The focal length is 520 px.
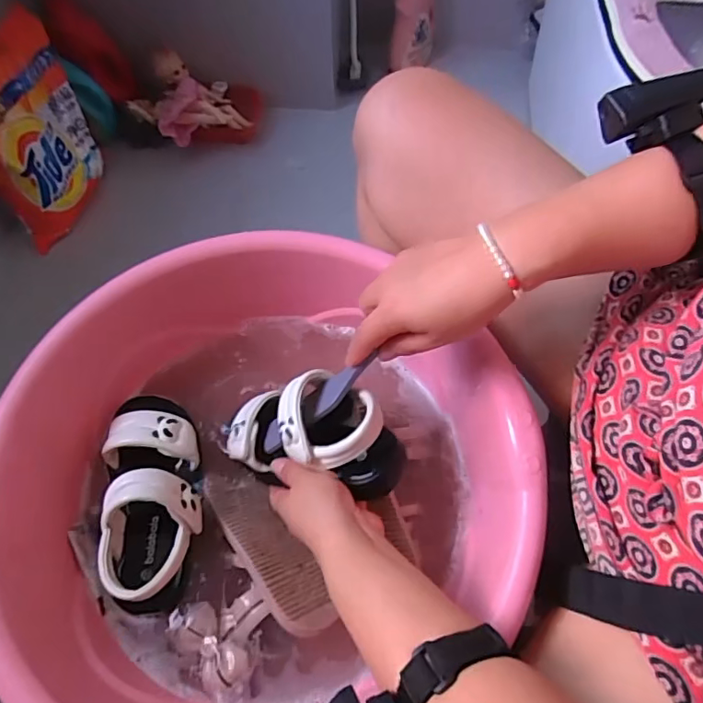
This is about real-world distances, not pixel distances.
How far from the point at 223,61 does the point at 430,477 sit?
4.080 ft

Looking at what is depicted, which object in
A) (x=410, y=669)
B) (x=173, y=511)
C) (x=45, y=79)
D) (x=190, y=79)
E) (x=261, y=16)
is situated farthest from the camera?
(x=261, y=16)

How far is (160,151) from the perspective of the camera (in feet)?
4.052

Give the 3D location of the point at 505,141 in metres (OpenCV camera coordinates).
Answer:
(0.145, -0.198, 0.486)

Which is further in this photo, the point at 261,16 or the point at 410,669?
the point at 261,16

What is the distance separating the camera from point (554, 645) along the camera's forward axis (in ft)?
1.230

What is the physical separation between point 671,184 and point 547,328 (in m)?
0.166

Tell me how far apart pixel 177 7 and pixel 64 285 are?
666 millimetres

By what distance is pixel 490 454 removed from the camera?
18.02 inches

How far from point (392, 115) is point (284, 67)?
111.7 cm

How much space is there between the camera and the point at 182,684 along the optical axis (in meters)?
0.441

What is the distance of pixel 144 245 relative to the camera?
1.247 metres

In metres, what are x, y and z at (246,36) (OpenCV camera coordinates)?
(-0.264, -0.790, 1.297)

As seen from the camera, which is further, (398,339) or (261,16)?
(261,16)

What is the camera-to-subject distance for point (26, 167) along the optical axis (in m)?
1.000

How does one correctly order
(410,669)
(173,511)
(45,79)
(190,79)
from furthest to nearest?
(190,79) > (45,79) > (173,511) > (410,669)

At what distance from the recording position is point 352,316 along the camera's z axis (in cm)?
58.8

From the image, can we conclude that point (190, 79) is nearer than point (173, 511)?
No

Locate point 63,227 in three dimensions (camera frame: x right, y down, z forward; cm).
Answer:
(-63.6, -27.4, 114.4)

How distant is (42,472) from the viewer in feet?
1.563

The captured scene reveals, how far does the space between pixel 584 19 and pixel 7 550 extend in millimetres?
1400

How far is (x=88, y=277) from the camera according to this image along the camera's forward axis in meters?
1.202

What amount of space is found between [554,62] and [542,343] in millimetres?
1054
